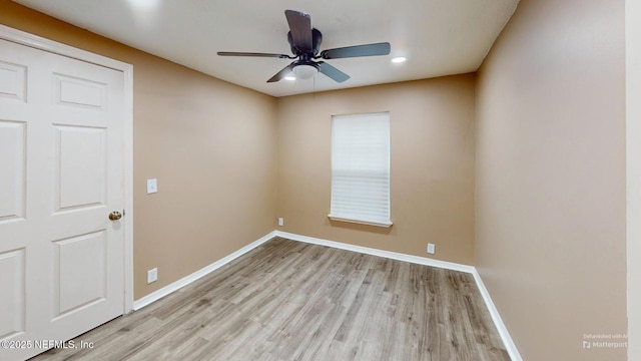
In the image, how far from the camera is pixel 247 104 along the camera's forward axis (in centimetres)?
356

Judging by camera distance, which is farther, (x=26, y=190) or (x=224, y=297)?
(x=224, y=297)

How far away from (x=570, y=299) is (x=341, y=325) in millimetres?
1554

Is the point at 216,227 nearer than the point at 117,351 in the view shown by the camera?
No

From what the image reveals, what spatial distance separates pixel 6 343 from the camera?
5.21ft

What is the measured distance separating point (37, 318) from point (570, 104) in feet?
11.2

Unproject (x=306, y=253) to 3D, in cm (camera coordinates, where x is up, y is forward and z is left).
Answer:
(-107, 360, 20)

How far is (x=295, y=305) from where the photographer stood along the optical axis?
2.36 metres

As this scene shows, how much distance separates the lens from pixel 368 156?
357cm

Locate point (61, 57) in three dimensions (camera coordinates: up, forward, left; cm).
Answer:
(89, 177, 189)

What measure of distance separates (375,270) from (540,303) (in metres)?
1.90

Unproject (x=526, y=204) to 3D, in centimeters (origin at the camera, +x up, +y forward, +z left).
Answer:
(-15, 153, -129)

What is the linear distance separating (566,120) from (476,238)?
2.15 metres

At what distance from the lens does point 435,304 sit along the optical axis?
7.77 feet

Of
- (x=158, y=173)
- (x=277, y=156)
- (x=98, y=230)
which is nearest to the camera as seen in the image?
(x=98, y=230)

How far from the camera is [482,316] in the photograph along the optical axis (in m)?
2.17

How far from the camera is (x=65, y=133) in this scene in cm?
181

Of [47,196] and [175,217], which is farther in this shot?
[175,217]

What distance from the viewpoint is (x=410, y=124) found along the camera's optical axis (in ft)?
10.6

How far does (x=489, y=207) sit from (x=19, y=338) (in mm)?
3802

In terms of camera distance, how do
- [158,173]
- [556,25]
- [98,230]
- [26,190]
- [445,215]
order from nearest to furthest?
1. [556,25]
2. [26,190]
3. [98,230]
4. [158,173]
5. [445,215]

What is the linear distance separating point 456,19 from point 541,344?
2.13 metres

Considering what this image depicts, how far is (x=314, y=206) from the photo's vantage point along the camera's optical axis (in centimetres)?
396
